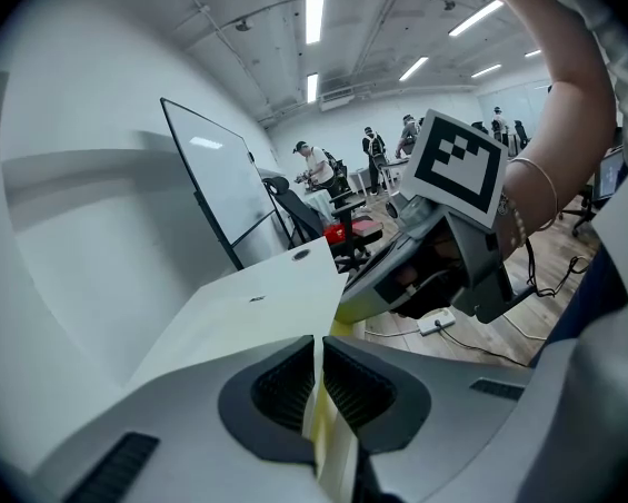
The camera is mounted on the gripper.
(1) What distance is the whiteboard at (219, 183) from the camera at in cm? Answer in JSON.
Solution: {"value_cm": 87.6}
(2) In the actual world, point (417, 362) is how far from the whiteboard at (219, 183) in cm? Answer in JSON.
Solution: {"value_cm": 111.3}
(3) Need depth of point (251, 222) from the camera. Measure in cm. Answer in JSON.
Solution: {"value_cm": 114.1}
